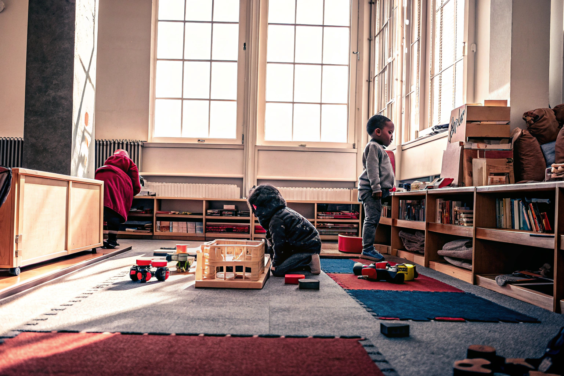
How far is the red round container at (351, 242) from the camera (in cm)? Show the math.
Endpoints: (338, 243), (362, 243)
True span: about 25.0 cm
Span in pixels = 362 - 338 = 24 px
Focal length: about 410 px
Distance = focal length * true span / span in pixels = 410 * 25.0 / 24 = 427.1 cm
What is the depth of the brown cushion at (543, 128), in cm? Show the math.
Endpoints: (536, 108), (548, 142)
True span: about 26.4 cm
Span in pixels = sqrt((548 - 536)^2 + (142 - 108)^2) = 36 px
Distance = focal length * true span / span in pixels = 410 * 26.4 / 36 = 300.7 cm
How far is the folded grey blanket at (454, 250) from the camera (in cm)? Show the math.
Endpoints: (437, 251), (472, 254)
True span: about 26.0 cm
Span in pixels = sqrt((472 - 437)^2 + (254 - 251)^2) = 35 px
Distance = focal length * true span / span in pixels = 410 * 26.0 / 35 = 304.6 cm
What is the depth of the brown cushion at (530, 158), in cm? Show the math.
Endpoints: (525, 129), (529, 180)
True span: about 37.6 cm
Span in pixels = sqrt((529 - 525)^2 + (180 - 129)^2) = 51 px
Distance = focal length * true span / span in pixels = 410 * 37.6 / 51 = 302.3 cm
